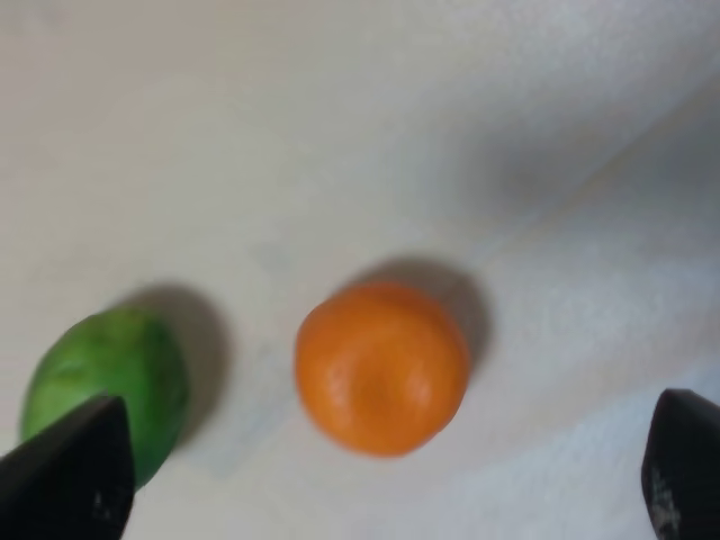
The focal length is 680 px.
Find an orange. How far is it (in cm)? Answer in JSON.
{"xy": [383, 368], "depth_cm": 22.8}
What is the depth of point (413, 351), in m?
0.228
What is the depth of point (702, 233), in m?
0.256
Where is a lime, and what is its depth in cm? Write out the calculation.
Pixel: (107, 380)
Edges: (43, 357), (185, 418)
Apparent size = √((185 - 43)² + (418 - 357)²) = 155 px
Real size ≈ 5.4 cm
Distance = focal length × real size / apparent size = 680 × 5.4 / 155 = 23.7 cm
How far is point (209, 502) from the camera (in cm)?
26.5
